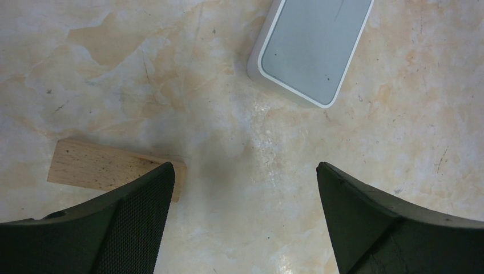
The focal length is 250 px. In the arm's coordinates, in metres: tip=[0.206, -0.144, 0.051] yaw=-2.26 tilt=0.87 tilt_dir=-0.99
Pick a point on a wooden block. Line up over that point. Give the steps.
Wooden block: at (89, 165)
Going straight down, the gripper lands at: (228, 160)
Error right in the picture ≈ -0.088 m
Error up in the picture ≈ 0.003 m
Picture right, in the arm's axes = (cos(yaw), sin(yaw)) = (cos(-2.26), sin(-2.26)) = (-0.636, -0.772)
Picture up, in the arm's axes = (-sin(yaw), cos(yaw)) = (0.772, -0.636)
Move = error right · picture right + error up · picture up = -0.088 · (-0.636, -0.772) + 0.003 · (0.772, -0.636) = (0.058, 0.066) m
Goal = tip + move = (0.206, -0.144) + (0.058, 0.066) = (0.264, -0.078) m
Distance to move = √(0.058² + 0.066²) = 0.088 m
Lined up to begin with (within 0.02 m)? 0.088 ≥ 0.02, so no
